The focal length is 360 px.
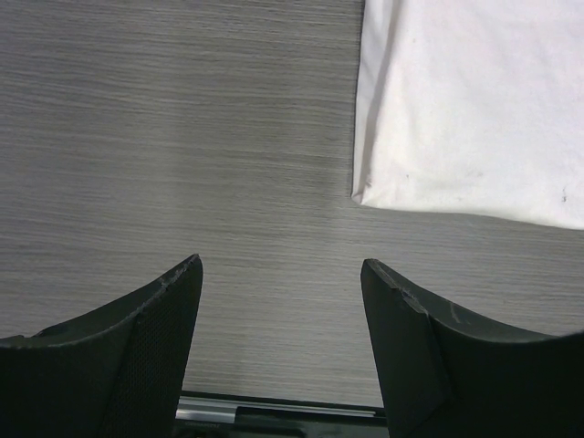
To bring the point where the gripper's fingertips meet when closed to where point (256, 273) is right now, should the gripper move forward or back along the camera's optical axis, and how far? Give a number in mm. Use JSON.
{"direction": "forward", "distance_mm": 172}

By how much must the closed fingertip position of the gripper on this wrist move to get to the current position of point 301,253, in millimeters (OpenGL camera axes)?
(11, -10, -168)

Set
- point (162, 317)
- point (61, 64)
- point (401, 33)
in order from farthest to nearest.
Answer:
point (61, 64)
point (401, 33)
point (162, 317)

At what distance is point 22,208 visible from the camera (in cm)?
31.4

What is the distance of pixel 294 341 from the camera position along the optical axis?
0.332 metres

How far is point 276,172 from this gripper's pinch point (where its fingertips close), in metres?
0.167

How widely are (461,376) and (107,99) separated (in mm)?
324

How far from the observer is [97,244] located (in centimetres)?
31.9

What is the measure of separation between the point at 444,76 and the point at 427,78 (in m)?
0.013

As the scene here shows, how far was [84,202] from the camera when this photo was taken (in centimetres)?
31.2

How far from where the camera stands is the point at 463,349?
6.7 centimetres

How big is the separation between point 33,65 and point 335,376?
0.378 m

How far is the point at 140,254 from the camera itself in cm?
32.0

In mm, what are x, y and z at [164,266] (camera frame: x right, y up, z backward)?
(-115, -41, -321)

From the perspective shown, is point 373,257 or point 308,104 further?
point 373,257

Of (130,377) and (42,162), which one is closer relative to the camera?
(130,377)

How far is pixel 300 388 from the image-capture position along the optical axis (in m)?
0.341

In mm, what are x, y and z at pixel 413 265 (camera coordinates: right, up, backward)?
(107, -39, -318)

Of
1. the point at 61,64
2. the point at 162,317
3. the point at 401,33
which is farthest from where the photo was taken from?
the point at 61,64

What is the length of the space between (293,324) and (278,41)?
24.4cm

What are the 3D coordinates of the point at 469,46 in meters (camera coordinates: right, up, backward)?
(0.135, 0.133, -0.270)

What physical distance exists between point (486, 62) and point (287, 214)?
0.644 ft

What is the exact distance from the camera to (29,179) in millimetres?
309

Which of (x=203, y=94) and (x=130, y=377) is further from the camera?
(x=203, y=94)

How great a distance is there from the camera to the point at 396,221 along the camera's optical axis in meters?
0.311

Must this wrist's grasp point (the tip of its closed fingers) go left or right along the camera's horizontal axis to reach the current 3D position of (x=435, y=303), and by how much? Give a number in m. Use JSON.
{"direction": "right", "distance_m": 0.042}

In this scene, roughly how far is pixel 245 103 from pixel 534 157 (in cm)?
23.5
